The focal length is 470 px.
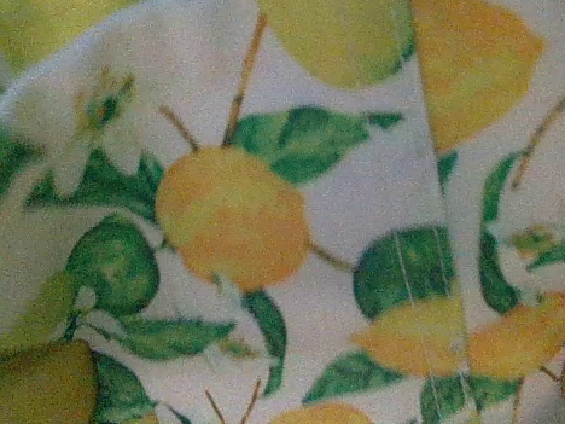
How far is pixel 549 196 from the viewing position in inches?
3.16

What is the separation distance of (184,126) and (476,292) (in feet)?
0.20

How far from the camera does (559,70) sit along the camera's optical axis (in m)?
0.08

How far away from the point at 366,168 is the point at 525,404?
0.183 feet

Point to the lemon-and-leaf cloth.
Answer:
(296,195)

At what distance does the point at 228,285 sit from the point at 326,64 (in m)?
0.04

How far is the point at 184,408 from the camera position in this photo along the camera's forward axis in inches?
3.84

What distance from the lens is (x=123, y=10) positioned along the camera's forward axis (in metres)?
0.09

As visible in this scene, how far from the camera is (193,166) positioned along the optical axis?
0.290 feet

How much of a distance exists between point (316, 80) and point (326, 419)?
6.5cm

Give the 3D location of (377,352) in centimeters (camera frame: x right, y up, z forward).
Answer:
(1.8, -2.7, 9.1)

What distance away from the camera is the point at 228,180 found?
0.289ft

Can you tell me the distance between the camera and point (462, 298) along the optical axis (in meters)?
0.09

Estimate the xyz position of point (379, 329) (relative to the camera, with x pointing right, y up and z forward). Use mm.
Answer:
(19, -22, 90)

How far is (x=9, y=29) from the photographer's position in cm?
8.8
